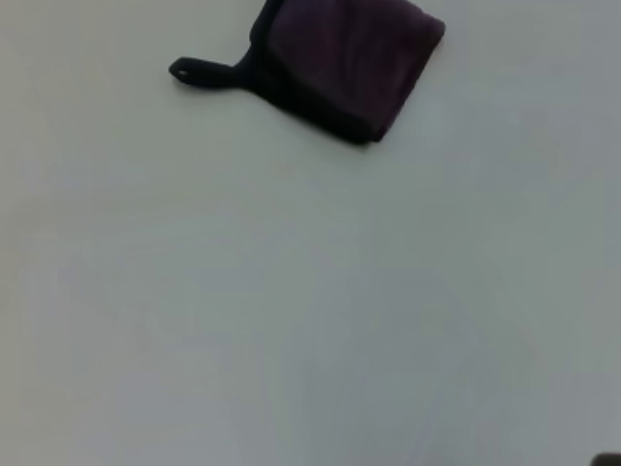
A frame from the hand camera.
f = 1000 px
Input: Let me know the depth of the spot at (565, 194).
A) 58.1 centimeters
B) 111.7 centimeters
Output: A) 58.1 centimeters
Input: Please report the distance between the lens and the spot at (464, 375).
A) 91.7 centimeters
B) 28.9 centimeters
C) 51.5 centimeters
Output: C) 51.5 centimeters
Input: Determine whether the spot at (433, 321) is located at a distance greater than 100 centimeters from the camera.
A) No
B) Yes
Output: A) No
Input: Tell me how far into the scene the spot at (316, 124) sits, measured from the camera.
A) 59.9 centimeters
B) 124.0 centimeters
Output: A) 59.9 centimeters
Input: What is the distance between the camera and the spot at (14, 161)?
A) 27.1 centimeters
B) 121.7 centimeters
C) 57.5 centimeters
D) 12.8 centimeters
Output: C) 57.5 centimeters
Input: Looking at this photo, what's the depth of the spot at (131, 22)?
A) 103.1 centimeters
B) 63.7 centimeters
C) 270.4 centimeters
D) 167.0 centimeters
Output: B) 63.7 centimeters
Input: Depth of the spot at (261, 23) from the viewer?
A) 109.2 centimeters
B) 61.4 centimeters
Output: B) 61.4 centimeters
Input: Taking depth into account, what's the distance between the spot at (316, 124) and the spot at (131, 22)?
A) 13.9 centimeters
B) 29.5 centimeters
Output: A) 13.9 centimeters
